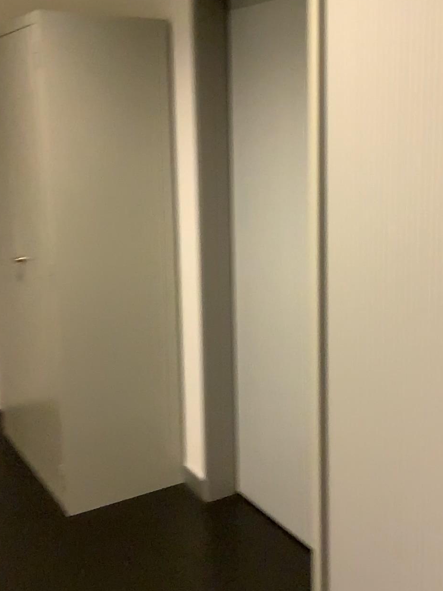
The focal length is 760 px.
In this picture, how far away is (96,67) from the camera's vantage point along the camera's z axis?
2.79m

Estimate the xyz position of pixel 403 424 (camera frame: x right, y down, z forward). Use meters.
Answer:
(0.33, 0.24, 1.39)

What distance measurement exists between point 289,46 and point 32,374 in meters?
1.73

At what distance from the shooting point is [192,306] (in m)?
3.04

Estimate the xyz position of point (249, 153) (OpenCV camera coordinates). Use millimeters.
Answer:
(104, -517, 2742)

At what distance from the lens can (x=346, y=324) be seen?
4.90 ft

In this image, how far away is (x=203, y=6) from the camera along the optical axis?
2787mm

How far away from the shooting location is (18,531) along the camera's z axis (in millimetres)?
2913

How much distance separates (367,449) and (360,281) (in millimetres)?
331

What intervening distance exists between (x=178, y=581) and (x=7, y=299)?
65.0 inches

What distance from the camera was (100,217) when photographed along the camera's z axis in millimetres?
2898

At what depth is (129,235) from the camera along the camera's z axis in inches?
117

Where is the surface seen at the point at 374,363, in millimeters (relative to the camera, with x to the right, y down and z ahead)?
(291, 130, 1437)

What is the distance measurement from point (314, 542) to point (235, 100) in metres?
1.67

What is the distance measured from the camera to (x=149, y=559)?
8.88 ft

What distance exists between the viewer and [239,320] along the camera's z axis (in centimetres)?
296

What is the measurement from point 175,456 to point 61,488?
1.56 ft
